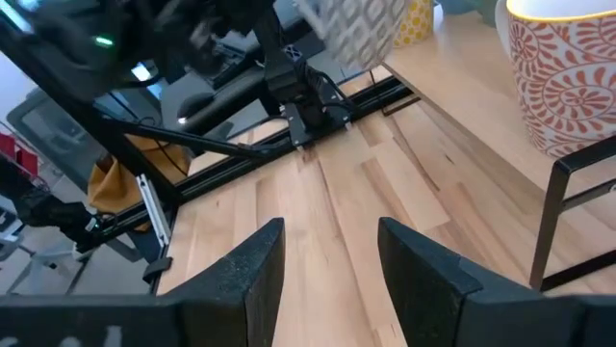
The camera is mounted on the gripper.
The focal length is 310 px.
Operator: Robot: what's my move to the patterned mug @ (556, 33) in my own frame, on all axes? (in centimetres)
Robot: 11.7cm to the right, 6.8cm up, 7.6cm forward
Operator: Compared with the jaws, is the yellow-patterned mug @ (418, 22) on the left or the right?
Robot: right
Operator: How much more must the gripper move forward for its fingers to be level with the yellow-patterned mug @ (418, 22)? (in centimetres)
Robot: ~36.8cm
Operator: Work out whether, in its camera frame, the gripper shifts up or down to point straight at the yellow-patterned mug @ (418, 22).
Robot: up
